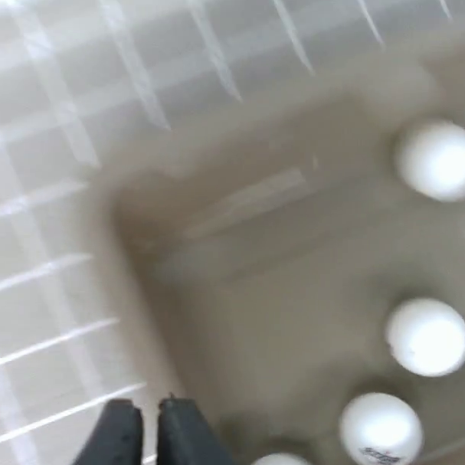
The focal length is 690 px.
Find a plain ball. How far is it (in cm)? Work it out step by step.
Position in the image: (442, 158)
Opposite edges: (425, 195), (459, 126)
Size in pixels = √((459 - 425)² + (195 - 126)²) = 77 px
Physical size ≈ 4.0 cm
Depth = focal length × physical size / size in pixels = 690 × 4.0 / 77 = 35.8 cm
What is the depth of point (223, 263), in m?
0.40
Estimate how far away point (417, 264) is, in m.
0.41
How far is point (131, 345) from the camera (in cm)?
29.4
